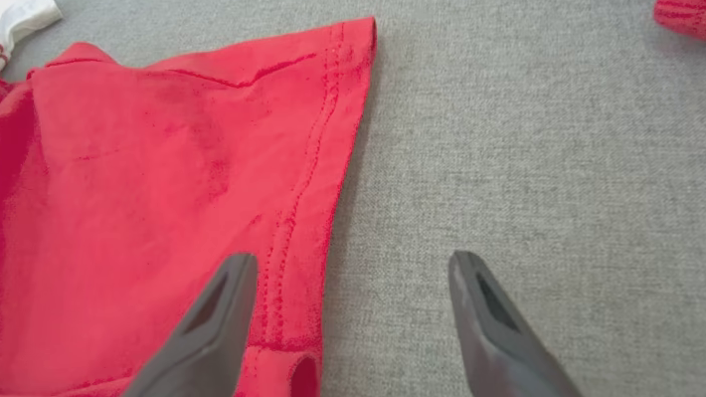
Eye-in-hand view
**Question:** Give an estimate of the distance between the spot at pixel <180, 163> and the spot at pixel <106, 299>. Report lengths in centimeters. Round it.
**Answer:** 5 cm.

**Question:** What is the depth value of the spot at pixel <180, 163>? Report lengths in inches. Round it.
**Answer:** 7 in.

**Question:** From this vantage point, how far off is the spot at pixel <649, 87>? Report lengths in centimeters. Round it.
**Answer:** 15 cm.

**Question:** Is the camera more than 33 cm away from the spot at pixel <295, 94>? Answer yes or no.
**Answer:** No.

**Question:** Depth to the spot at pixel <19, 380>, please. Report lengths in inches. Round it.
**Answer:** 6 in.

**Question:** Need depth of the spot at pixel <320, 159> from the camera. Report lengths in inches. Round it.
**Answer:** 6 in.

